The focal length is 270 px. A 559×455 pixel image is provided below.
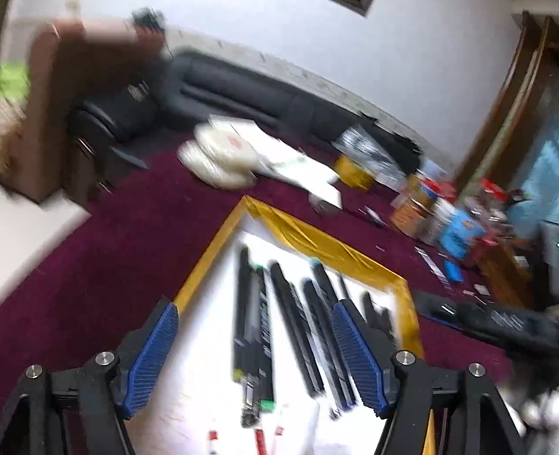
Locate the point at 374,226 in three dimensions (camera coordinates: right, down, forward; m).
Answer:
(0.193, -0.002, 0.520)

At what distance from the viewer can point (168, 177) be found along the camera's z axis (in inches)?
13.11

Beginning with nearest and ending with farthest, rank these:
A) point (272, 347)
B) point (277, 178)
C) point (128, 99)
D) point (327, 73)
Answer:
point (272, 347), point (277, 178), point (128, 99), point (327, 73)

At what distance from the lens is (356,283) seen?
1.084 feet

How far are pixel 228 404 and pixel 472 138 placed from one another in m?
2.258

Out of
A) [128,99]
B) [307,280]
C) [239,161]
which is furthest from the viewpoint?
[128,99]

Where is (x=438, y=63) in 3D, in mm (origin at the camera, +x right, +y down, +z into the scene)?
(1122, -1120, 1358)

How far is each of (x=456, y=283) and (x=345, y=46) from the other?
1.547 meters

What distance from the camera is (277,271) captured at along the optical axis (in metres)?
0.273

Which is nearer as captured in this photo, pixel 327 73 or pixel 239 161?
pixel 239 161

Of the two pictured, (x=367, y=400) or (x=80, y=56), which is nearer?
(x=367, y=400)

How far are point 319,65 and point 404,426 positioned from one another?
181.2cm

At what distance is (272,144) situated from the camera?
0.609 metres

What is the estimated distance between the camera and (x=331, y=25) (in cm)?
132.6

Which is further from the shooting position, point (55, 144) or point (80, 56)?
point (55, 144)

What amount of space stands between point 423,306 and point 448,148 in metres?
2.011

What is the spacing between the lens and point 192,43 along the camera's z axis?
1403mm

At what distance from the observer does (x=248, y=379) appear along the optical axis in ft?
0.555

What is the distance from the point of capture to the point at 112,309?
166 millimetres

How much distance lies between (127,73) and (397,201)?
57.40 inches

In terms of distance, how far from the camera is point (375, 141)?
1461mm

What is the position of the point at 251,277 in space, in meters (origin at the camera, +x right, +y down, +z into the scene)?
(-0.026, 0.046, 0.247)

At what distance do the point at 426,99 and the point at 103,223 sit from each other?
1.982m
